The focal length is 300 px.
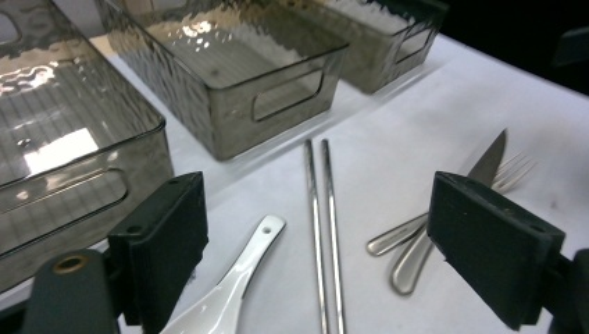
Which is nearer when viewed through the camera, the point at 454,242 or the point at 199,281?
the point at 454,242

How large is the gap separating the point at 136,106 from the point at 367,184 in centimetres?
19.8

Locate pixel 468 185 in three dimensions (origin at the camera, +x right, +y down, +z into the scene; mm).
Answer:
(48, 5, 83)

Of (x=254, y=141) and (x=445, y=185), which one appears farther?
(x=254, y=141)

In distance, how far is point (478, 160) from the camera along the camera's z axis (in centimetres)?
29.1

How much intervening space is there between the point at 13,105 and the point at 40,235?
7.77 inches

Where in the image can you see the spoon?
(232, 283)

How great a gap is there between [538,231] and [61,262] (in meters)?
0.097

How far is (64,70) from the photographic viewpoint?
0.333m

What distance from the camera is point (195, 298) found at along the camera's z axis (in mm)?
193

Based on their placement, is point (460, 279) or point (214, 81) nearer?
point (460, 279)

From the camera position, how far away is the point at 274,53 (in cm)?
38.2

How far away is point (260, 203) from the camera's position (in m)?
0.247

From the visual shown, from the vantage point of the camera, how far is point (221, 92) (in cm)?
21.6

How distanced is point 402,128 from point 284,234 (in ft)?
0.626

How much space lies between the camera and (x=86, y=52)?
0.873 ft

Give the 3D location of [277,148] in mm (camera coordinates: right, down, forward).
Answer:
(-17, -18, 293)

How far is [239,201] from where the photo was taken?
247mm
